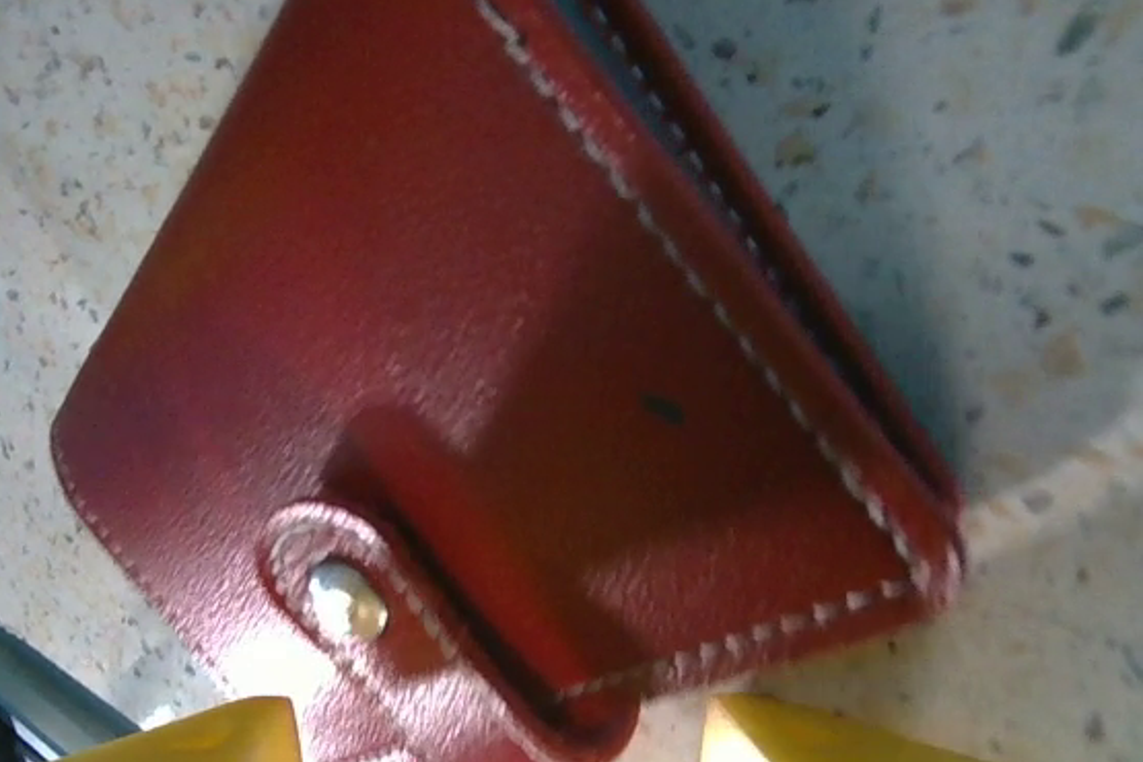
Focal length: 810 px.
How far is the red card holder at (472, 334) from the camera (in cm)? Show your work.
Real span ≈ 7.1 cm
Edge pixels: (244, 80), (648, 697)
Span in pixels = sqrt((648 - 244)^2 + (697 - 80)^2) = 737 px
Depth = focal length * real span / span in pixels = 810 * 7.1 / 737 = 7.8 cm
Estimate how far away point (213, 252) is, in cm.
8.6
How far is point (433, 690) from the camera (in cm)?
9.0
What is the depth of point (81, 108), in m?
0.123
